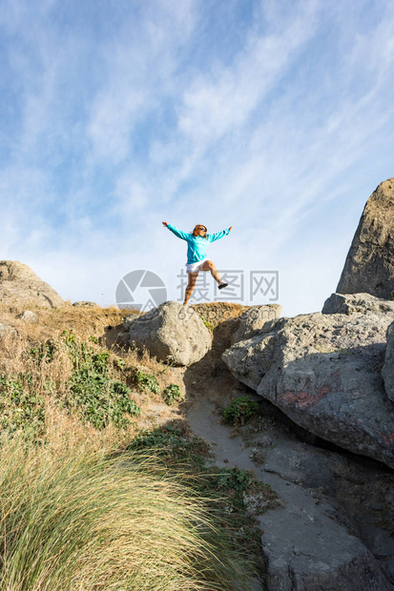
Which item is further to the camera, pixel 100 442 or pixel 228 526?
pixel 100 442

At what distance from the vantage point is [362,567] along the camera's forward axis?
222 inches

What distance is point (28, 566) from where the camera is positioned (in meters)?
3.71

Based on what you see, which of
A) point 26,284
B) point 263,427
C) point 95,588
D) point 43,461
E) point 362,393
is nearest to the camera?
point 95,588

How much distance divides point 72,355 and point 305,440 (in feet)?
19.7

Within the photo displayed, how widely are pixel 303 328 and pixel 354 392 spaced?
8.26 feet

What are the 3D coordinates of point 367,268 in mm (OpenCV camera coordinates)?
(6247, -995, 14289)

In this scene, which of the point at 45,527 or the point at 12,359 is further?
the point at 12,359

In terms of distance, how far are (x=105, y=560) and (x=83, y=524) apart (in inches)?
16.4

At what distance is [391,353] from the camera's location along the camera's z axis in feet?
21.8

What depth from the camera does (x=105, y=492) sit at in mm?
4684

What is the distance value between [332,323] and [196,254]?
574cm

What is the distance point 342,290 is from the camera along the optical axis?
14.7 metres

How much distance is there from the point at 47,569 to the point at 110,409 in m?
4.85

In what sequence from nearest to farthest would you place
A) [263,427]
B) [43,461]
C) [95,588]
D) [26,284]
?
[95,588] → [43,461] → [263,427] → [26,284]

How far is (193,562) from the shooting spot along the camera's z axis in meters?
4.72

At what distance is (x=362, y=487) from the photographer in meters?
7.35

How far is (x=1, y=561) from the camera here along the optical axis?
3.83 meters

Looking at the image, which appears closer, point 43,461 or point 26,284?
point 43,461

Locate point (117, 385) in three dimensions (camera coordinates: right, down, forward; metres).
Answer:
(-1.97, 2.25, 9.74)

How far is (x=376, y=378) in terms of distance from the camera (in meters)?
7.40

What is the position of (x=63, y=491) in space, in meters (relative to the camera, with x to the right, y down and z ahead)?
(-1.52, 2.24, 4.46)

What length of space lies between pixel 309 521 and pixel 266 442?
2.22 metres
